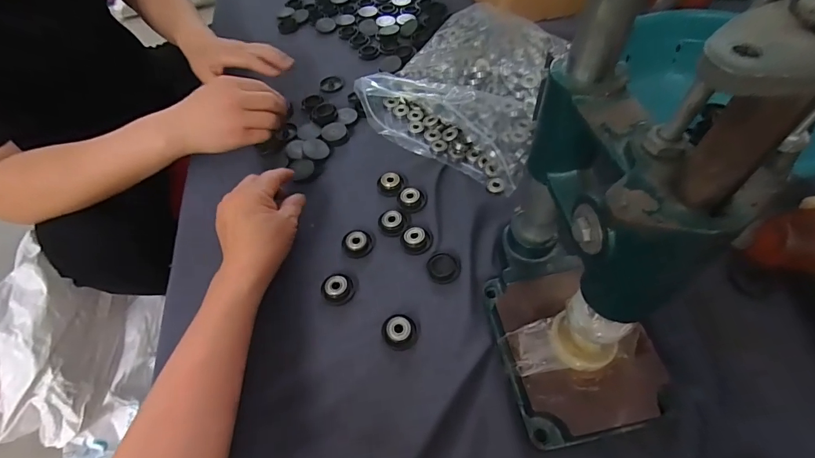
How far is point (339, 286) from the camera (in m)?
0.384
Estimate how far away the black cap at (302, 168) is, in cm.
47.7
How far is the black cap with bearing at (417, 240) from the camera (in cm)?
41.6
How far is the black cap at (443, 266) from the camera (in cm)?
40.2
